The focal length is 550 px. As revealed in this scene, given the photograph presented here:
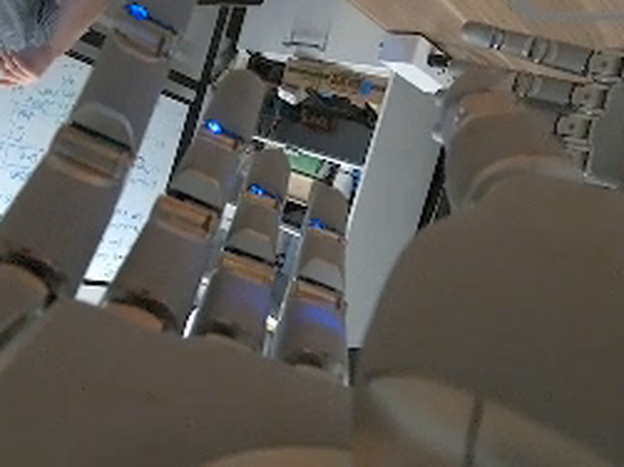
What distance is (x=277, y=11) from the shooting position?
85.29 inches

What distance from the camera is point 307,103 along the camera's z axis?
233.9cm

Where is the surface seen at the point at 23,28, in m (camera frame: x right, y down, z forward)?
(-0.728, -0.481, 1.394)

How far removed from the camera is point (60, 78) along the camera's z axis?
6.366ft

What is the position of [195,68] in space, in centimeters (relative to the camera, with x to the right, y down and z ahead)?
(-49.5, -65.3, 233.0)

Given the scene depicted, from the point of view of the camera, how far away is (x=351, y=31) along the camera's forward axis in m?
1.993

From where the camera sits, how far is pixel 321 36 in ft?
6.765

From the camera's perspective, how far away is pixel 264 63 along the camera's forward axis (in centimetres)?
239.9

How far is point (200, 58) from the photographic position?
7.670 feet

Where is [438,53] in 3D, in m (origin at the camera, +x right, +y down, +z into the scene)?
(0.200, -0.262, 0.850)

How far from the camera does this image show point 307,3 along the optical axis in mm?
2087

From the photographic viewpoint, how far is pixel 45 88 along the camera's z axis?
6.299 ft
